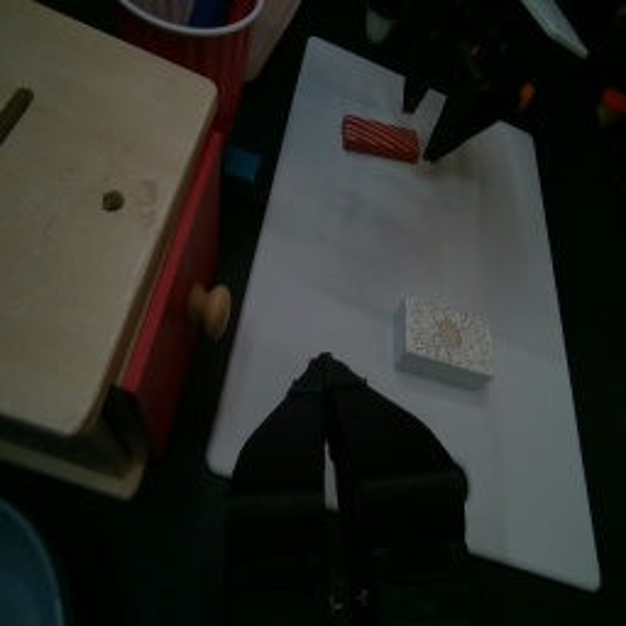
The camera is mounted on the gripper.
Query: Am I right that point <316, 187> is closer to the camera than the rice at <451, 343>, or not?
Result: No
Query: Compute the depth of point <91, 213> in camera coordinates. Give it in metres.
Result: 0.150 metres
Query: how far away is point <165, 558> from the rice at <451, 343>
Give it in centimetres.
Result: 20.4 centimetres
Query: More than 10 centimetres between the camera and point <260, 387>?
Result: Yes
